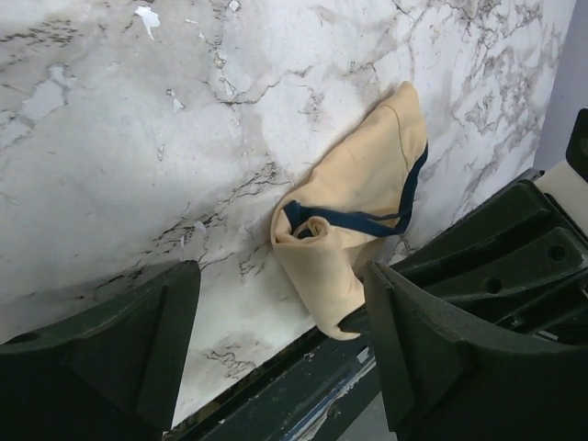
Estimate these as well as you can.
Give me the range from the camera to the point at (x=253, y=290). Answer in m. approx. 0.189 m
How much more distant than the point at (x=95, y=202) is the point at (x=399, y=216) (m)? approx. 0.135 m
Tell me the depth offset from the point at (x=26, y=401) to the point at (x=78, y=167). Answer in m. approx. 0.058 m
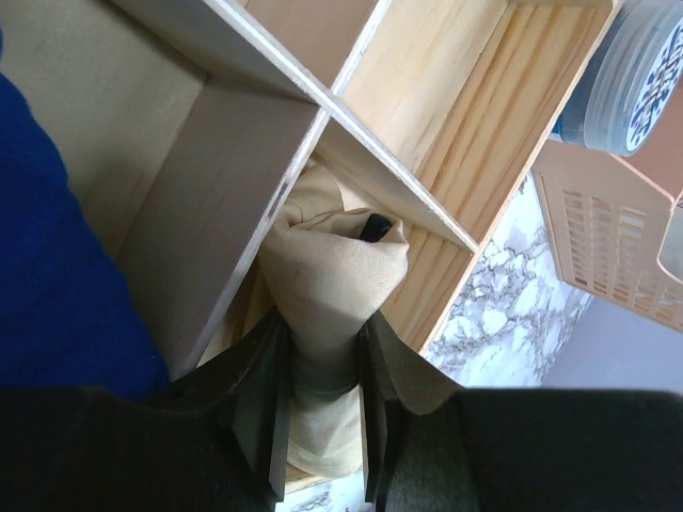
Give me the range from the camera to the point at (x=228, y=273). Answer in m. approx. 0.088 m
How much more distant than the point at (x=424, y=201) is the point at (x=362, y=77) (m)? approx. 0.020 m
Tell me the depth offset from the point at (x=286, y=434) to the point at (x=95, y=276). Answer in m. approx. -0.053 m
